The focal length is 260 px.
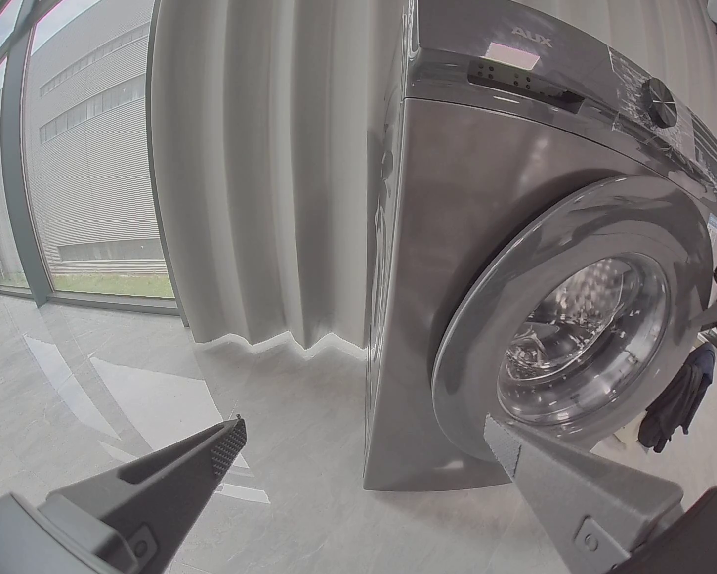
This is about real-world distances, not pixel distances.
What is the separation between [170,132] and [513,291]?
950mm

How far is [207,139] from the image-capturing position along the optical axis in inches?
25.55

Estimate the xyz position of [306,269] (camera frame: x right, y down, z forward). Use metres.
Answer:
(-0.168, -0.055, 0.818)

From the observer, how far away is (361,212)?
726 millimetres

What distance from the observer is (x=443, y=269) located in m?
0.252

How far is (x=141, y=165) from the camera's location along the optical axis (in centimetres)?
76.6

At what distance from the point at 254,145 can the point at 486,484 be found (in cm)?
111.0

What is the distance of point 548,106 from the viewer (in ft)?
0.558

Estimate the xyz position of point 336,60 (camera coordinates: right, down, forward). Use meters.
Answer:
(-0.061, -0.620, 0.565)

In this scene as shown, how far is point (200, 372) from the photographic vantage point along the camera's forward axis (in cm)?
81.3

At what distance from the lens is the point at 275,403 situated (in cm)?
73.3

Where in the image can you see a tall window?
[83,129]

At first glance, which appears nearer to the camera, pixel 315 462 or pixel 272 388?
pixel 315 462

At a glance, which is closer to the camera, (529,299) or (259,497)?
(529,299)

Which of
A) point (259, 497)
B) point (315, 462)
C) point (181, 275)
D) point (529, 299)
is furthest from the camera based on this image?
point (181, 275)

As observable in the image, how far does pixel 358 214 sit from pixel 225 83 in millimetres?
549

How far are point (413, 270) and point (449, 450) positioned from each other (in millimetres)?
363

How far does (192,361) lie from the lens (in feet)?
2.808
